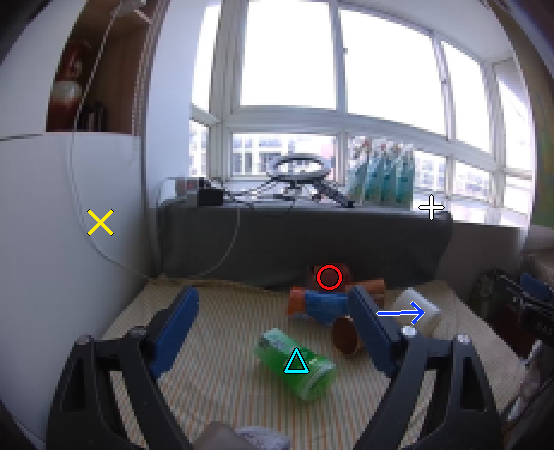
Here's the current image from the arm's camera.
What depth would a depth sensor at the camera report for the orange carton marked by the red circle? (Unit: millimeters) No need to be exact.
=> 450
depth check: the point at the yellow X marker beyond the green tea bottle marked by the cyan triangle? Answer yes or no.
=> yes
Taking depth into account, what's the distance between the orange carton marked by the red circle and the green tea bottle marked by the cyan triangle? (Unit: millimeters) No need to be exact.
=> 243
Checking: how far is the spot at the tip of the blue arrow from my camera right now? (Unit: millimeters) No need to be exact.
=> 294
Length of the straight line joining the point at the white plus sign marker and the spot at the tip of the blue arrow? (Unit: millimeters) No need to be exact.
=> 1144
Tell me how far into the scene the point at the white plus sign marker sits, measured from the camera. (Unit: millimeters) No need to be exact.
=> 1101
